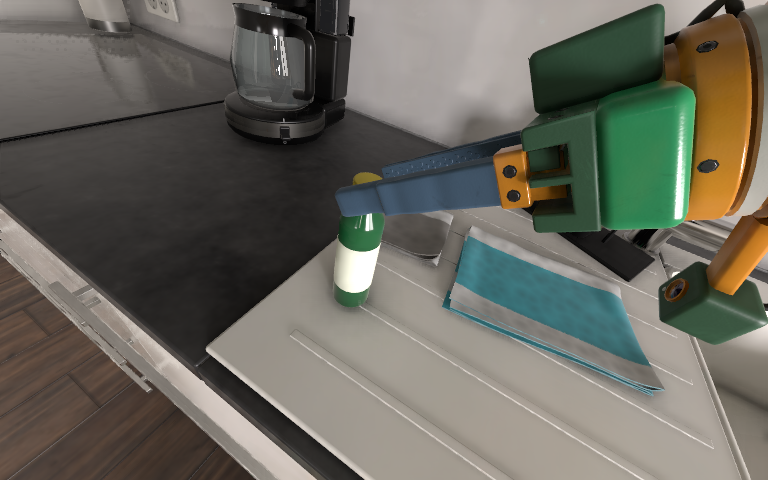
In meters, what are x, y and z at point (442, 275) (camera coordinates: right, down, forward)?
(0.067, 0.041, 0.322)

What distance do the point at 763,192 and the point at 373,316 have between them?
23.6cm

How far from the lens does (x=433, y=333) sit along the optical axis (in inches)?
10.38

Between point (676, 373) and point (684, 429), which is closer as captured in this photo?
point (684, 429)

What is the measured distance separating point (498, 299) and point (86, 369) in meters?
1.38

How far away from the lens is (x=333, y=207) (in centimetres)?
39.3

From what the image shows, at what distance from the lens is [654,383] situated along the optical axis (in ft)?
0.83

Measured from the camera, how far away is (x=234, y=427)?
464 mm

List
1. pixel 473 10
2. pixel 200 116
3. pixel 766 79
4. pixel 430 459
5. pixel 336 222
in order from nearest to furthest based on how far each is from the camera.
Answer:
pixel 766 79
pixel 430 459
pixel 336 222
pixel 473 10
pixel 200 116

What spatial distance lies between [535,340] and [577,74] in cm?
24.7

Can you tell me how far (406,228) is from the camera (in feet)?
1.21

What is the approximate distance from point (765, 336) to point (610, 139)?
60.9 cm

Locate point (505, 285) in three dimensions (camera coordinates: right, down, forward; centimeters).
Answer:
(13.9, 5.2, 32.3)

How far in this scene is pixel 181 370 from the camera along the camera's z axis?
16.70 inches

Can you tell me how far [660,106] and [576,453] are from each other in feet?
0.81

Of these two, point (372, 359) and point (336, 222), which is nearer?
point (372, 359)

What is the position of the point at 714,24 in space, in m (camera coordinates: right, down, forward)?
(0.093, -0.061, 0.079)

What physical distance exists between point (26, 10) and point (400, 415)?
4.486ft

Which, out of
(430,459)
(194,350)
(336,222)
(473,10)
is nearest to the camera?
(430,459)

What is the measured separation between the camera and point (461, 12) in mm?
499

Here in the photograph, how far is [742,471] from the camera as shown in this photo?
22.0 cm

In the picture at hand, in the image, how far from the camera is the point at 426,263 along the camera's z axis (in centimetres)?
33.1

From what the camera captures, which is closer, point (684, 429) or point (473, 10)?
point (684, 429)
